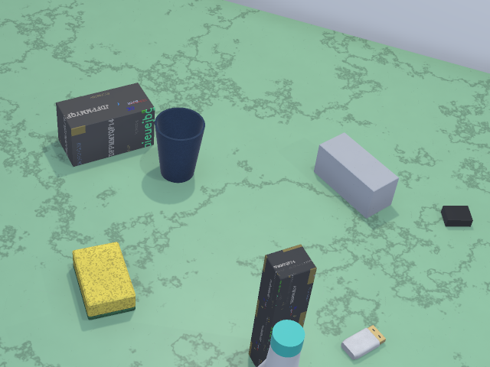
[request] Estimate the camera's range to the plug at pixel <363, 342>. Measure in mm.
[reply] The plug at pixel <363, 342> sits about 1092 mm away.
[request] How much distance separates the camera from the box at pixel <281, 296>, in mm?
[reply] It's about 949 mm away.
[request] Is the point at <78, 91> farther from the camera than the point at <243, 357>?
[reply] Yes
